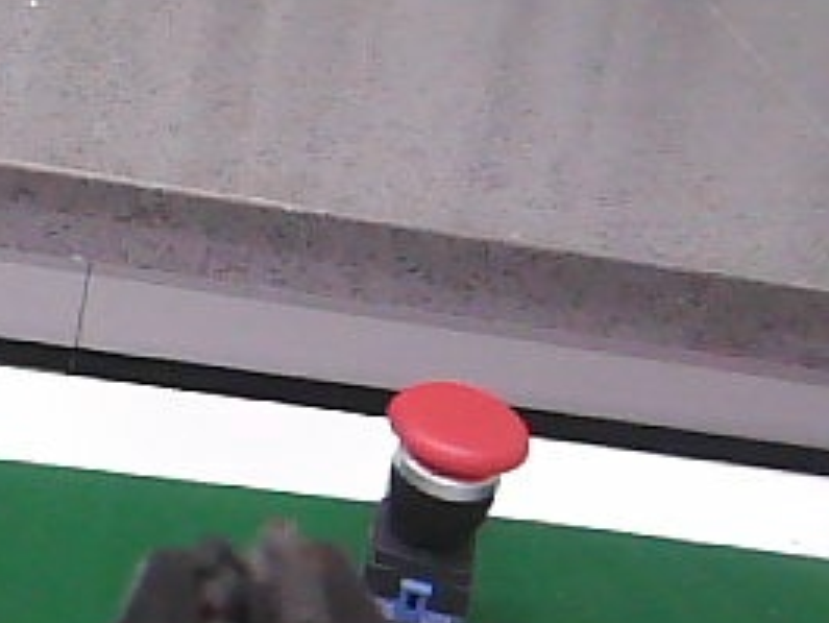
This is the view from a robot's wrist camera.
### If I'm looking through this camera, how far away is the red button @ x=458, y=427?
37.0 cm

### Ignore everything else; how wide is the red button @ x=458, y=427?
3.2 cm

